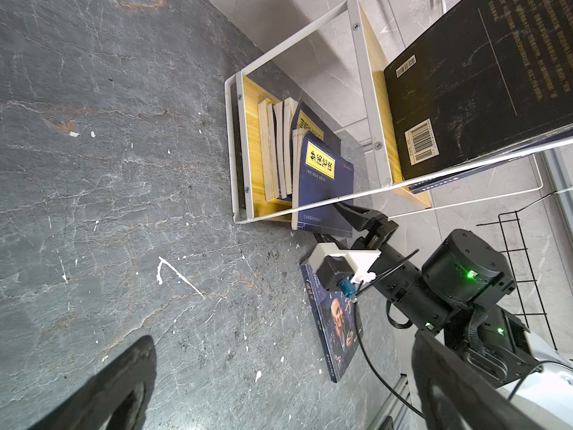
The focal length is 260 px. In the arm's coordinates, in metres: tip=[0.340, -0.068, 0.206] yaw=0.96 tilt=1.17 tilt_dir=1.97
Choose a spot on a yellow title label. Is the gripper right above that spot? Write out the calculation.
Yellow title label: at (318, 159)
Where the gripper would land: (87, 344)
Offset right in the image ≈ 0.205 m
Offset up in the image ≈ 0.224 m
Image right, in the arm's axes = (cos(yaw), sin(yaw)) = (cos(0.96), sin(0.96)) = (0.574, 0.819)
Image up, in the arm's axes = (-sin(yaw), cos(yaw)) = (-0.819, 0.574)
Move = offset right × image right + offset up × image up = 0.205 × (0.574, 0.819) + 0.224 × (-0.819, 0.574) = (-0.066, 0.296) m
Target = tip + move = (0.340, -0.068) + (-0.066, 0.296) = (0.274, 0.228) m
Length of the move = √((-0.066)² + 0.296²) = 0.303 m
Lined up (within 0.02 m)? 0.303 ≥ 0.02, so no
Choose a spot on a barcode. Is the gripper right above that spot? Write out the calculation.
Barcode: at (419, 136)
Where the gripper would land: (87, 344)
Offset right in the image ≈ 0.184 m
Offset up in the image ≈ 0.183 m
Image right, in the arm's axes = (cos(yaw), sin(yaw)) = (cos(0.96), sin(0.96)) = (0.574, 0.819)
Image up, in the arm's axes = (-sin(yaw), cos(yaw)) = (-0.819, 0.574)
Move = offset right × image right + offset up × image up = 0.184 × (0.574, 0.819) + 0.183 × (-0.819, 0.574) = (-0.044, 0.256) m
Target = tip + move = (0.340, -0.068) + (-0.044, 0.256) = (0.296, 0.188) m
Length of the move = √((-0.044)² + 0.256²) = 0.260 m
Lined up (within 0.02 m)? 0.260 ≥ 0.02, so no
